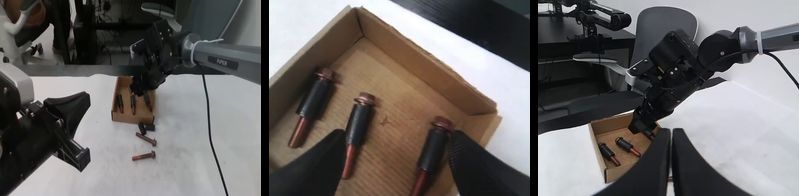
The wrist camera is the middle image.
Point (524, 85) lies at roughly 21.2 cm from the camera.
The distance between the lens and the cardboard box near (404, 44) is 17.4 cm.
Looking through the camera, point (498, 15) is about 23.5 cm away.
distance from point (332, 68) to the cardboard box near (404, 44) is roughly 7.6 cm
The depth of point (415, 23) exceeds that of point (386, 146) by 3.9 cm.
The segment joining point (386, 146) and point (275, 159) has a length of 9.6 cm.
